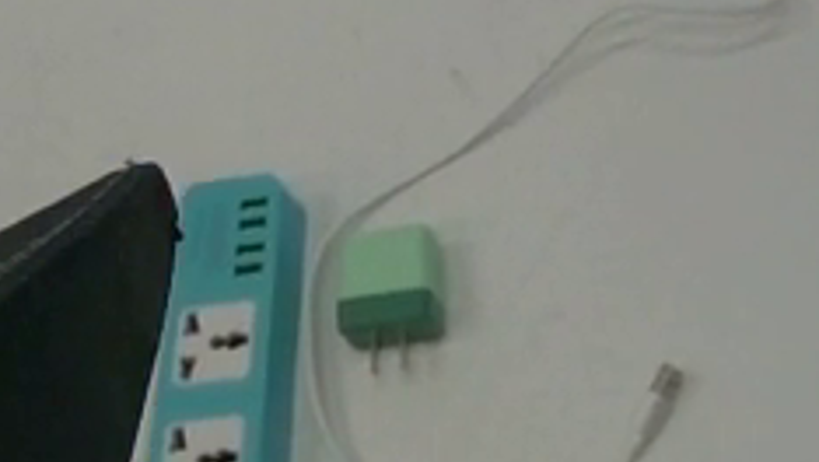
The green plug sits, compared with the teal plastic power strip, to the right in the photo.
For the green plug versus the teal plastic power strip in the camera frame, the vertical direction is up.
